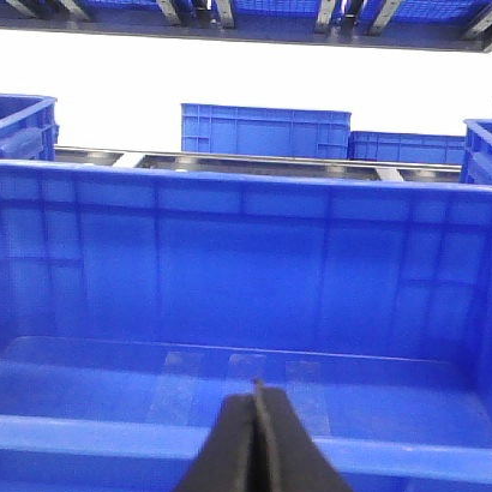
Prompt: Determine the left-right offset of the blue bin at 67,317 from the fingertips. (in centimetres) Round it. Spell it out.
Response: Sixteen centimetres to the left

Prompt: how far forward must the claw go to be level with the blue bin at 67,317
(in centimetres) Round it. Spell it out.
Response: Thirty-eight centimetres

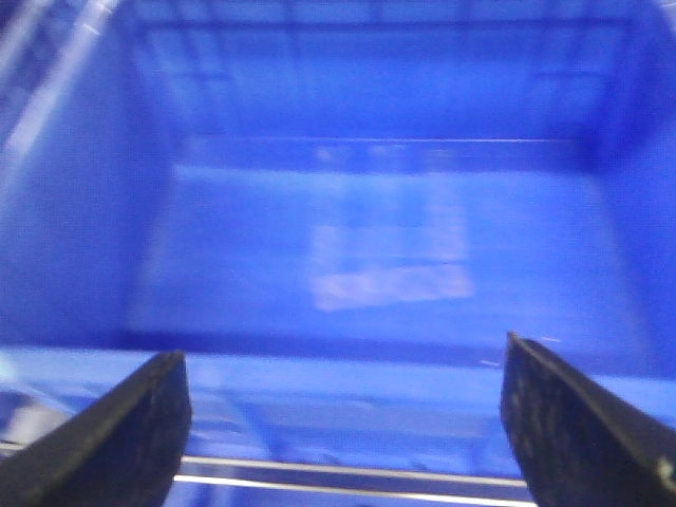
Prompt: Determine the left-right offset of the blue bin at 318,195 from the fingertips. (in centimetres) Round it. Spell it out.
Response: Two centimetres to the left

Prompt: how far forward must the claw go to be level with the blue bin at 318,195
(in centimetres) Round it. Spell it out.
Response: Thirty-seven centimetres

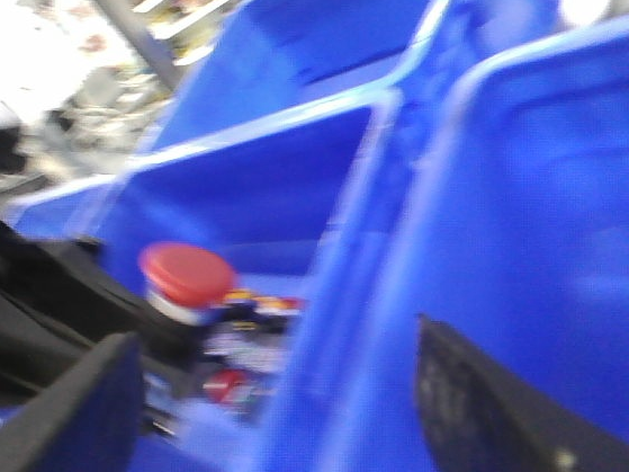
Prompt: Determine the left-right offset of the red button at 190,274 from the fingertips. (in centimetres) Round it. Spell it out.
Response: Three centimetres to the left

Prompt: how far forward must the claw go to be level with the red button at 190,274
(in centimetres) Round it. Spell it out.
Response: Nine centimetres

